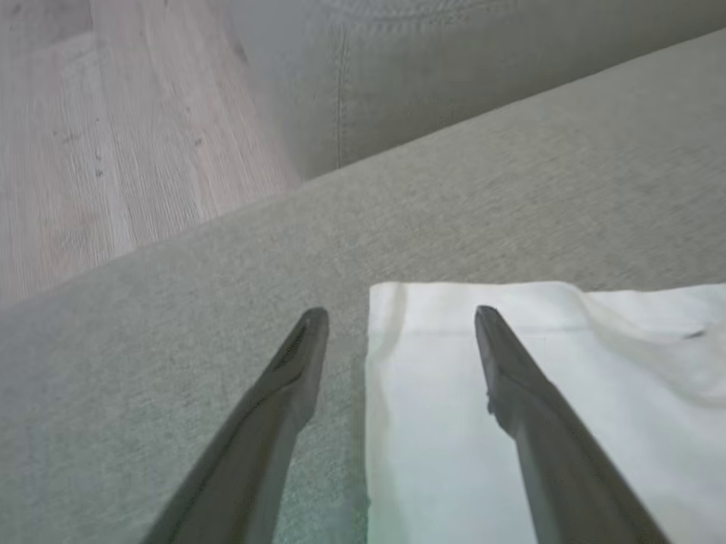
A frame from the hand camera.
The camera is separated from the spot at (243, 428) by 2.7 inches.
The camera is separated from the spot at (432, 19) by 8.9 inches.
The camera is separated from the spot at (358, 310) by 4.8 inches.
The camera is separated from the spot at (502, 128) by 6.1 inches.
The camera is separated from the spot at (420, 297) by 4.9 inches.
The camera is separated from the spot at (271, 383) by 3.1 inches.
